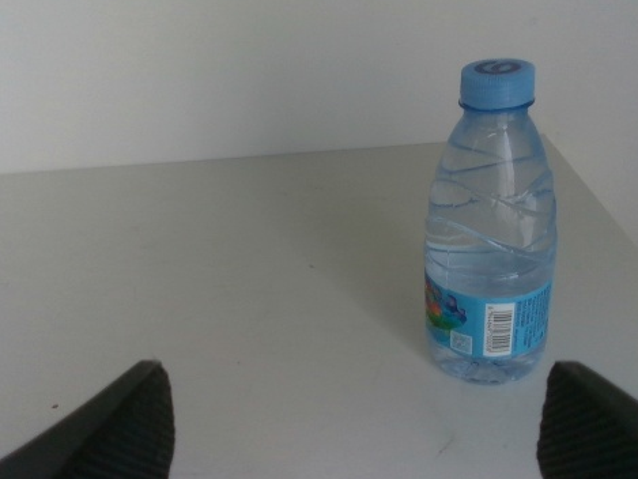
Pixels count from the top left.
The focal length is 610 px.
How much distance separates the camera from the surface at (x=442, y=270)? No need to be exact. Say it as you would aloud. twelve inches
Say the depth of the surface at (x=314, y=407). No need to be exact. Say it as you would aloud. thirteen inches
From the camera, how far is the surface at (x=612, y=61)? No need to be exact. Say it as you would aloud. twenty-three inches
does the surface at (x=255, y=411) exceed 8 inches in distance from the camera
(yes/no) yes
Of the two, the surface at (x=136, y=147) and the surface at (x=493, y=340), which is closest to the camera? the surface at (x=493, y=340)
